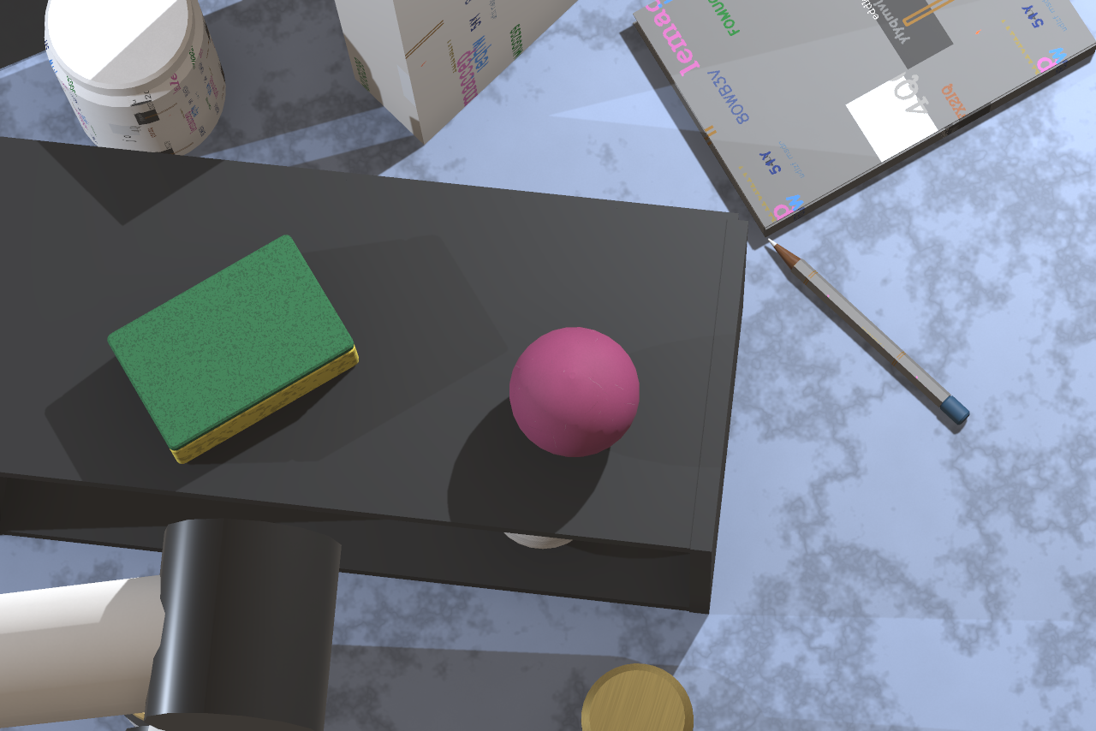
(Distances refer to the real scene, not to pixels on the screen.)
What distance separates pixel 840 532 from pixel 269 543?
28.24 inches

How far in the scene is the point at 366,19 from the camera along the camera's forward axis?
176.3 cm

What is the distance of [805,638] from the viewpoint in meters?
1.815

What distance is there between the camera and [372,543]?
1825mm

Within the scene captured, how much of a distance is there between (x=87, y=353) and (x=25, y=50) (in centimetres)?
113.8

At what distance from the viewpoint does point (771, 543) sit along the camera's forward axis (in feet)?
5.998

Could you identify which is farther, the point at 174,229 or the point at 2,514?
the point at 2,514

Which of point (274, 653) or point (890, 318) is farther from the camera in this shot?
point (890, 318)

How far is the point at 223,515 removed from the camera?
1832 mm

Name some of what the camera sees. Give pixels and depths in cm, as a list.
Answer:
- pencil (873, 335): 184.6 cm
- book (846, 82): 187.6 cm

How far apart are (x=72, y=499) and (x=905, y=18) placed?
0.506m

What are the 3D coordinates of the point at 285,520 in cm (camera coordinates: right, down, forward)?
(-13.5, 8.0, 183.0)

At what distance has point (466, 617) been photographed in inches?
71.81

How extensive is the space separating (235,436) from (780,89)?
0.373 metres

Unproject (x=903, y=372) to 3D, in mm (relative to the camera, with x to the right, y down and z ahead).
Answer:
(185, 4, 1843)

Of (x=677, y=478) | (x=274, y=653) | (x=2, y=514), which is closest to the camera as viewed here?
(x=274, y=653)

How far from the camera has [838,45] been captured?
6.171ft

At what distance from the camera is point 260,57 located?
6.257 ft
